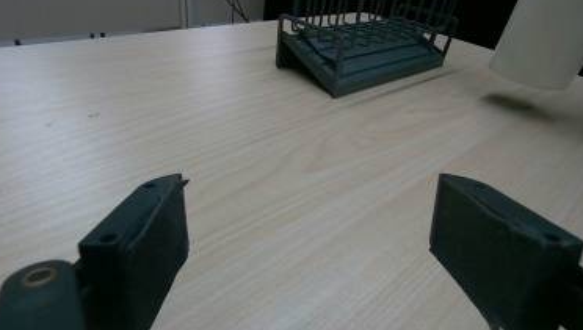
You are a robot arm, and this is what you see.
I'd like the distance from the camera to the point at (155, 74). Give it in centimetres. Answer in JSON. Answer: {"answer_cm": 35.1}
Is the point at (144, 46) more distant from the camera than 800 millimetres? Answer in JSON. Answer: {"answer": false}
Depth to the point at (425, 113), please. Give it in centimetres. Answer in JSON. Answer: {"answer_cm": 35.0}
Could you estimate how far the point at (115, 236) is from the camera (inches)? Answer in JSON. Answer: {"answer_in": 2.6}
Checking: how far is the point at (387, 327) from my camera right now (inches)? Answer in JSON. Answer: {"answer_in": 6.0}
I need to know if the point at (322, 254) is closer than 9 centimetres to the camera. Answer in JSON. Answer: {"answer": false}
